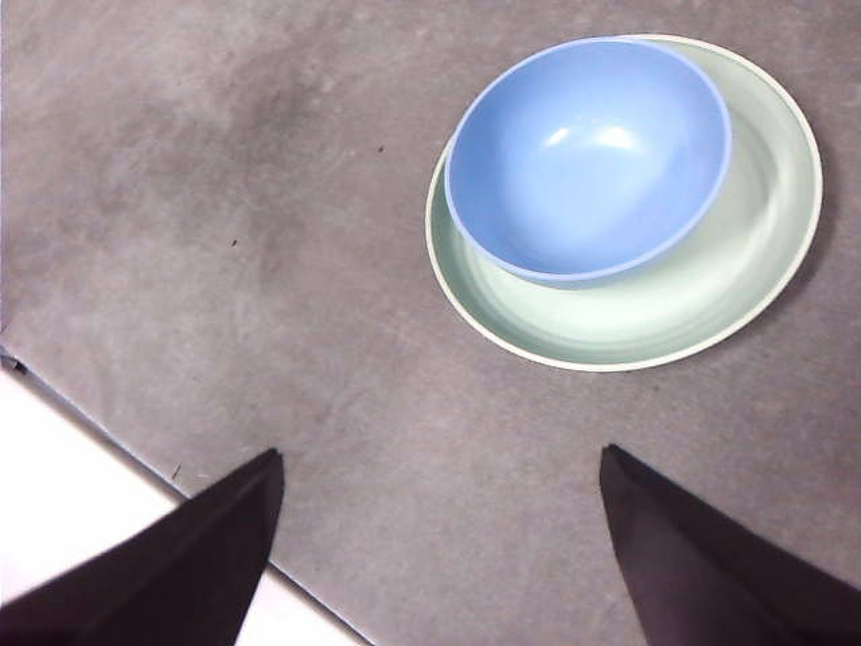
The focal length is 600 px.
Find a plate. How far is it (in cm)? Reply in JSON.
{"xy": [754, 257], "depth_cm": 30.1}
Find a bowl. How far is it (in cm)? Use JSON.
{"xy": [591, 154], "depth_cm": 36.0}
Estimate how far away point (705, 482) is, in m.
0.281
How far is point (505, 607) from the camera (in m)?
0.291
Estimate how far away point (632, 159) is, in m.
0.350
